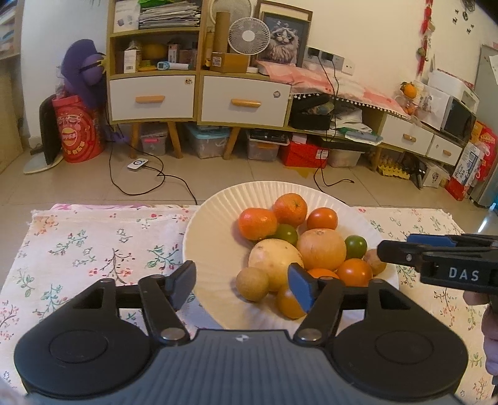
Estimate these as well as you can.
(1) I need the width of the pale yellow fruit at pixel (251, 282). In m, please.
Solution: 0.026 m
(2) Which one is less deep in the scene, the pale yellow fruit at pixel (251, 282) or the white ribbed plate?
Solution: The pale yellow fruit
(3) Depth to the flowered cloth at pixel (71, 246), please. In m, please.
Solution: 0.209 m
